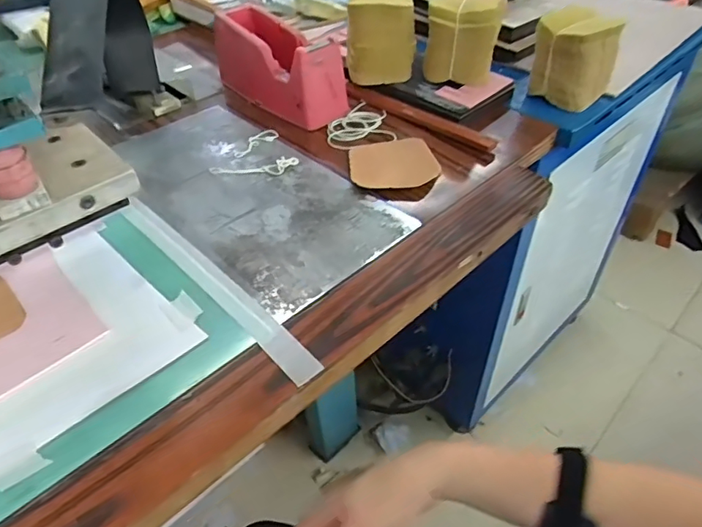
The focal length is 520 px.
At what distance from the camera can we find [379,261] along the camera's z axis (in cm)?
46.8

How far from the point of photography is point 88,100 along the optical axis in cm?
46.5

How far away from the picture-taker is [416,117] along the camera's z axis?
64.0cm

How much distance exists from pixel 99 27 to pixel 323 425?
0.81m

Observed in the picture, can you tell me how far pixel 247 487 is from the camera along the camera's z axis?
105.2cm

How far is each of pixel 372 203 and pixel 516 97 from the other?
32.0cm

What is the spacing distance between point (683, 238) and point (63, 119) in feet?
6.16

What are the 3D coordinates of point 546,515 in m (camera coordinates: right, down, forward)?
(0.143, 0.184, 0.383)

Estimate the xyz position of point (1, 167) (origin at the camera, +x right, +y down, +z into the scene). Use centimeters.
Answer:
(-21.8, -6.0, 32.9)

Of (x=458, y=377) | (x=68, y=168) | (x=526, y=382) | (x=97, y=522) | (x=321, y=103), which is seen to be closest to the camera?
(x=97, y=522)

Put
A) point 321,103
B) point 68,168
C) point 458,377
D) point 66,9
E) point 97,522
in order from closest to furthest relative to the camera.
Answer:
point 97,522
point 68,168
point 66,9
point 321,103
point 458,377

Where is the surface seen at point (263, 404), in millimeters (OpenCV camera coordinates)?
(-61, 98, 365)

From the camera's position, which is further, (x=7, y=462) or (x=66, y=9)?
(x=66, y=9)

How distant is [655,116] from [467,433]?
0.74m

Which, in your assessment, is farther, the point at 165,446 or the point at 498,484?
the point at 498,484

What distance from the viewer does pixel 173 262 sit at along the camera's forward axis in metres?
0.46

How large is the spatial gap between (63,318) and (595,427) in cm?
137.5

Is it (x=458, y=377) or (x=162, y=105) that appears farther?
(x=458, y=377)

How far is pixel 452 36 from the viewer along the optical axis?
0.60 m

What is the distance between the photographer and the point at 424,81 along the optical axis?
65.9cm

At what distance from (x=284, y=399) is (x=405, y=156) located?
31.5cm

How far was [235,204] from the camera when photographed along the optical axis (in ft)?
1.73

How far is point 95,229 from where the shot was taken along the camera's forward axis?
1.635 ft
